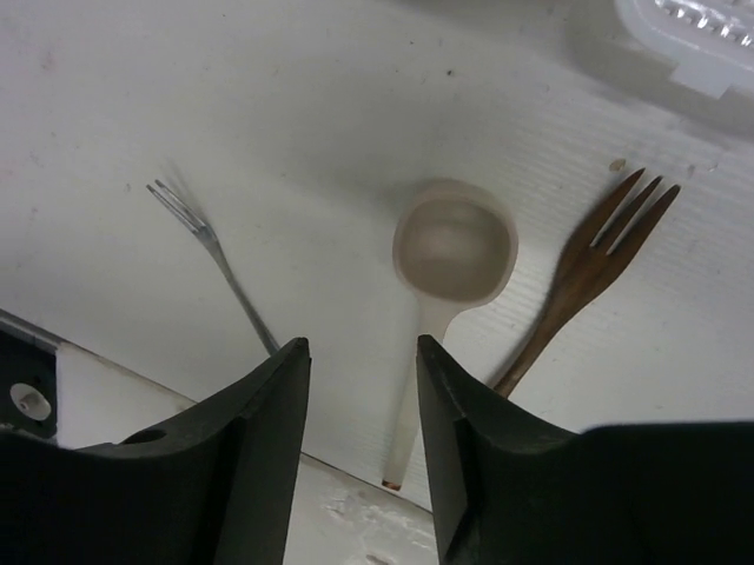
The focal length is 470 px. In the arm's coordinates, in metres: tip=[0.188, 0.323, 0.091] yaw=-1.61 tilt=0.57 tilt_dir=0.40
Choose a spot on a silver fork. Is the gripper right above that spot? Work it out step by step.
Silver fork: at (190, 218)
Spot straight below the gripper: (399, 288)
Offset right in the image ≈ -0.108 m
Offset up in the image ≈ 0.023 m
Image right, in the arm's axes = (cos(yaw), sin(yaw)) = (cos(-1.61), sin(-1.61)) = (-0.039, -0.999)
Image up, in the arm's axes = (-sin(yaw), cos(yaw)) = (0.999, -0.039)
Move = offset right · image right + offset up · image up = -0.108 · (-0.039, -0.999) + 0.023 · (0.999, -0.039) = (0.027, 0.107) m
Goal = tip + move = (0.188, 0.323) + (0.027, 0.107) = (0.215, 0.430) m
Length of the move = √(0.027² + 0.107²) = 0.110 m
Lined up (within 0.02 m)? 0.110 ≥ 0.02, so no
